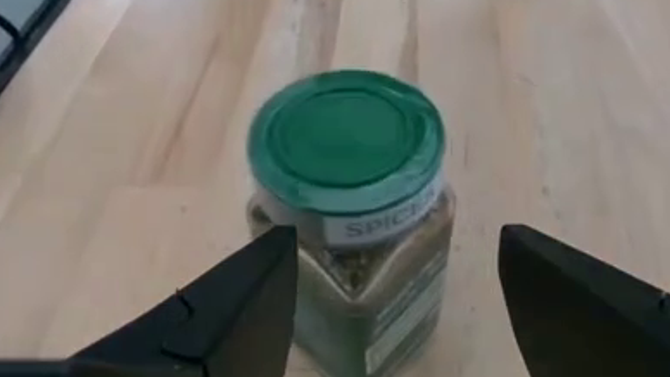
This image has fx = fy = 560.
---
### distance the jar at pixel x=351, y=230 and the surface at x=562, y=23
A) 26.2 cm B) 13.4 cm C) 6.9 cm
A) 26.2 cm

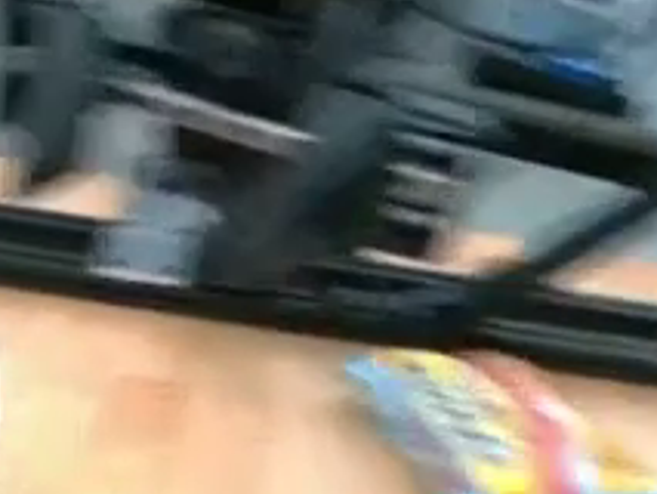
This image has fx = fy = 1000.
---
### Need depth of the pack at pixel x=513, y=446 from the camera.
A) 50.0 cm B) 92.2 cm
A) 50.0 cm

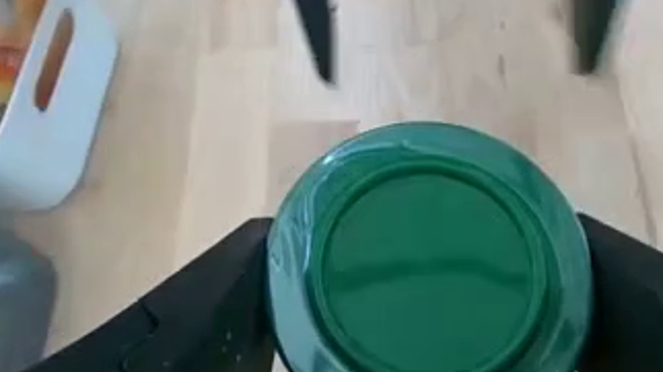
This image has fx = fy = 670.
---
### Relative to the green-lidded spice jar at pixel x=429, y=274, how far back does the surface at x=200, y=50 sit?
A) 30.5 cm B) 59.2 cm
A) 30.5 cm

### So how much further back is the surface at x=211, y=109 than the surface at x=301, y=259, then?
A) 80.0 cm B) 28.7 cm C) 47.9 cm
B) 28.7 cm

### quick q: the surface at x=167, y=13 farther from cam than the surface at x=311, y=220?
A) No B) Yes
B) Yes

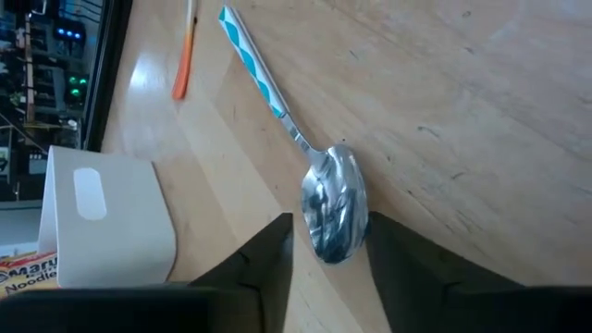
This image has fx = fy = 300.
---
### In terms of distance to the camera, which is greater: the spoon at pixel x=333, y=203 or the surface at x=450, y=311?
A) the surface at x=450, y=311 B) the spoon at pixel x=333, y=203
B) the spoon at pixel x=333, y=203

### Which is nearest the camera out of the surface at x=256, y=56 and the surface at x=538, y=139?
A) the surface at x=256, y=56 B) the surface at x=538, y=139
B) the surface at x=538, y=139

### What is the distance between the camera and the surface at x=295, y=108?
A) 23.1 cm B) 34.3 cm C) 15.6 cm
C) 15.6 cm

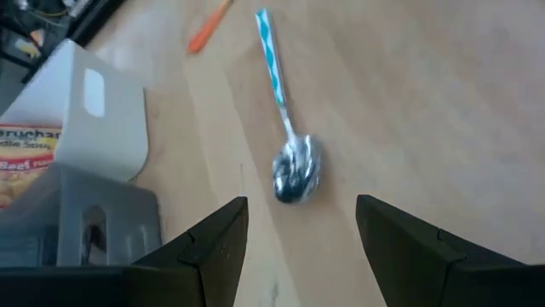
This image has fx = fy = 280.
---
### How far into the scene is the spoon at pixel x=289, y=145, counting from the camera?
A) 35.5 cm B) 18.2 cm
B) 18.2 cm

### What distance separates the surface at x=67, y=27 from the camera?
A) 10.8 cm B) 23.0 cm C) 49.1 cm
C) 49.1 cm

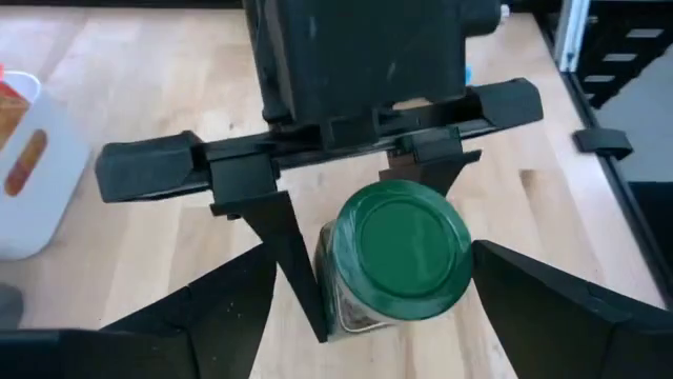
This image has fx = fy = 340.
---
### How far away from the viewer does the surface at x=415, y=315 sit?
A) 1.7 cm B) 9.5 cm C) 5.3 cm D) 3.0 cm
B) 9.5 cm

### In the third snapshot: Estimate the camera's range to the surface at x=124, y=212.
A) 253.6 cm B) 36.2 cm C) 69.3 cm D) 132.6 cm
B) 36.2 cm

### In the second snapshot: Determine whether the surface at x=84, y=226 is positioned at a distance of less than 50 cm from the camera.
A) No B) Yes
A) No

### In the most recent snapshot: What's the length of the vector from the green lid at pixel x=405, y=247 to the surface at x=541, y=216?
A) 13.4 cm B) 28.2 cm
B) 28.2 cm

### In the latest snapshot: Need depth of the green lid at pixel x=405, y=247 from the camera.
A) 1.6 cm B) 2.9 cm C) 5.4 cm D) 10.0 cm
D) 10.0 cm

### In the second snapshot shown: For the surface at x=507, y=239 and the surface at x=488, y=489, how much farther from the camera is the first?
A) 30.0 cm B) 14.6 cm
A) 30.0 cm

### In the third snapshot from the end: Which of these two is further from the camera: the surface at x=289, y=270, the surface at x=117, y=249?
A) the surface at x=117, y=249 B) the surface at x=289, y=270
A) the surface at x=117, y=249

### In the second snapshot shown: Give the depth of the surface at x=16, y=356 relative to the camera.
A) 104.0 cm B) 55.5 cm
B) 55.5 cm

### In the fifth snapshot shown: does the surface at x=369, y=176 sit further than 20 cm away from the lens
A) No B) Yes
A) No

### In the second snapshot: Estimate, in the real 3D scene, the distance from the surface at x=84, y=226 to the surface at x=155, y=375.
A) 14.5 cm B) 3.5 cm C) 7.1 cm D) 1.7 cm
A) 14.5 cm

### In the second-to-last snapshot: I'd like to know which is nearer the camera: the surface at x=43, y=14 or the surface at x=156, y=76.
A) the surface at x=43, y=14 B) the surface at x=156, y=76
B) the surface at x=156, y=76

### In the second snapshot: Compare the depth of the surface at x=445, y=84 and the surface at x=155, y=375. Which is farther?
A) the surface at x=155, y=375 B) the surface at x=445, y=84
B) the surface at x=445, y=84

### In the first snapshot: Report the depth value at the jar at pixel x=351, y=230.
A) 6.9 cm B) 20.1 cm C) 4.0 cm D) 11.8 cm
D) 11.8 cm

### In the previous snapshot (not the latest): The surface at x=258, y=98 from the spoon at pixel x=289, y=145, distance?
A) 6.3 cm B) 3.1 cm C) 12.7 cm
A) 6.3 cm

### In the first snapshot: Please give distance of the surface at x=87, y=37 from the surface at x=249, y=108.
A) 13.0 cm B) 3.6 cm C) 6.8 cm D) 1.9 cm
A) 13.0 cm

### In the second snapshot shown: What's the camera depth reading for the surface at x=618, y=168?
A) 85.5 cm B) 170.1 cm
A) 85.5 cm

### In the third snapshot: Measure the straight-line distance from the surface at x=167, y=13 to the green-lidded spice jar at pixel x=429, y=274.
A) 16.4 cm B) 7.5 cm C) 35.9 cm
C) 35.9 cm

